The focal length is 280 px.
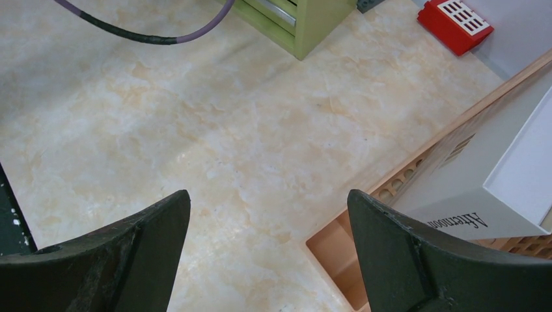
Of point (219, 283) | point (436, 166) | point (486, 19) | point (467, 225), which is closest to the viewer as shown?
point (467, 225)

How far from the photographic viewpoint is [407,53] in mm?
462

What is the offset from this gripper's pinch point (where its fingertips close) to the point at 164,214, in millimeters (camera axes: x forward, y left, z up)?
(-37, 41, -2)

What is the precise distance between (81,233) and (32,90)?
0.847ft

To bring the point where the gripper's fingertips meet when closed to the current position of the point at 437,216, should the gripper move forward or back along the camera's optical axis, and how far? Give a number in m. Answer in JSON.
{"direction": "forward", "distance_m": 0.086}

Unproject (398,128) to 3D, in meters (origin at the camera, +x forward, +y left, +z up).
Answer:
(0.420, -0.182, 0.044)

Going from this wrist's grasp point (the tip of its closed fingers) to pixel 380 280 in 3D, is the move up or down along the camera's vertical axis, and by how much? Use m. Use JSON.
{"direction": "down", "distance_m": 0.026}

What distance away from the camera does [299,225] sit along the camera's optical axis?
37.9 centimetres

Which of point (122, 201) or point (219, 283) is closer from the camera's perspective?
point (219, 283)

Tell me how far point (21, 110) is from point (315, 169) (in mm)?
470

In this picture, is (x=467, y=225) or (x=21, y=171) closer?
(x=467, y=225)

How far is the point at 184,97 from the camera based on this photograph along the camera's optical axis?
44.2 cm

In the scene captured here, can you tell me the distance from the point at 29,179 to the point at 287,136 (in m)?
0.381

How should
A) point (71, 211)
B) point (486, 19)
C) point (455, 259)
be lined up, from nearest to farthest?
point (455, 259) < point (71, 211) < point (486, 19)

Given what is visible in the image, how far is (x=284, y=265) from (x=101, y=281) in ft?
1.037

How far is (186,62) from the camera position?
462 mm

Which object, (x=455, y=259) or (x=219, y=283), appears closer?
(x=455, y=259)

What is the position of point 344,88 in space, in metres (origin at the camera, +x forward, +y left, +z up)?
(0.443, -0.108, 0.110)

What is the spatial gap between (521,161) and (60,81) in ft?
1.946

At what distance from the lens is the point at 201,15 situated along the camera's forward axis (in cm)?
49.3

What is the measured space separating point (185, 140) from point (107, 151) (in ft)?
0.386

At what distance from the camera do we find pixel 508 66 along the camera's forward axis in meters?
0.452

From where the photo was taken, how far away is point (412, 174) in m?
0.386

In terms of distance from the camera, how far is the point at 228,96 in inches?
17.38

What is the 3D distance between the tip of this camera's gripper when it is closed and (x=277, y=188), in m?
0.247

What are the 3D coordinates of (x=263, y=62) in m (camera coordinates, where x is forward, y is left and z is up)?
(0.460, 0.021, 0.156)

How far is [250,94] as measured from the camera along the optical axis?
442 mm
